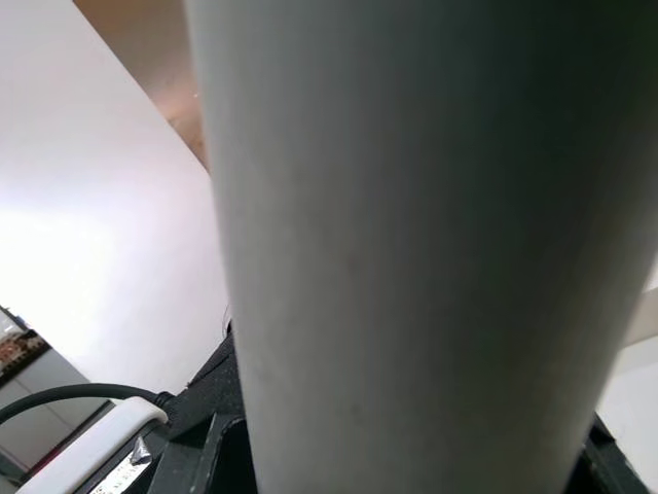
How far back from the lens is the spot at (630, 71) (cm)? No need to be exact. 4 cm or so.
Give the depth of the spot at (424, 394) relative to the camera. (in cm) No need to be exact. Roughly 5 cm from the viewpoint.
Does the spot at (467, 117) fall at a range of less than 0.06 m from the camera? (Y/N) Y
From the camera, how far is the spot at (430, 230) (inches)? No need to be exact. The depth is 2 in.
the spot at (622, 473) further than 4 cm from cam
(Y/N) Y
